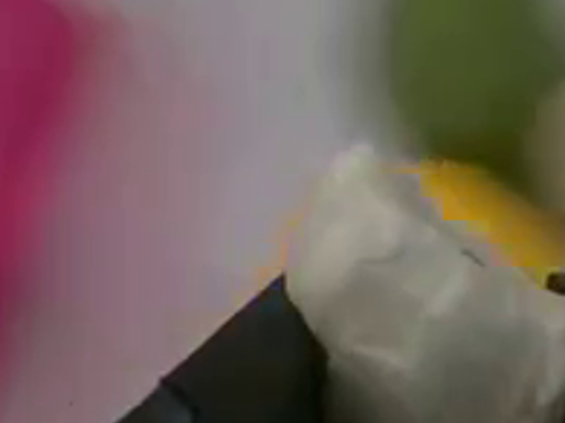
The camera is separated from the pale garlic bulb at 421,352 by 8.3 cm.
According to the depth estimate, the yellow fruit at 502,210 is 16.9 cm from the camera.
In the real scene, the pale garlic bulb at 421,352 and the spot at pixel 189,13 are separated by 26.0 cm, point to point.
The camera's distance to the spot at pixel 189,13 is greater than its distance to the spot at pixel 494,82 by 15.0 cm.
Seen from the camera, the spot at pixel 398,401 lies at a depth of 8.4 cm.
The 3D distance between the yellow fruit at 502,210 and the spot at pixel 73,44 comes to 20.0 cm.
